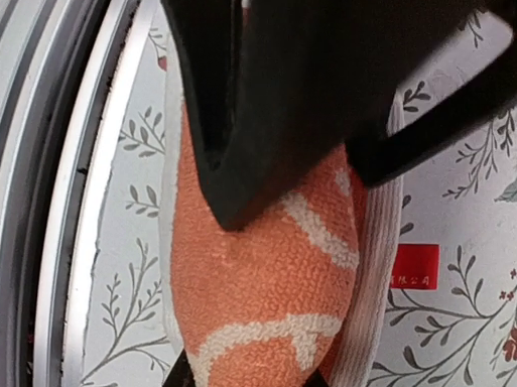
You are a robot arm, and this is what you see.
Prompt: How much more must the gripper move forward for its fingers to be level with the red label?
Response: around 0.028 meters

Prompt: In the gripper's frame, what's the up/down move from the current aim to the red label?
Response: up 0.010 meters

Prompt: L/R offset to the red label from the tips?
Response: right 0.063 meters

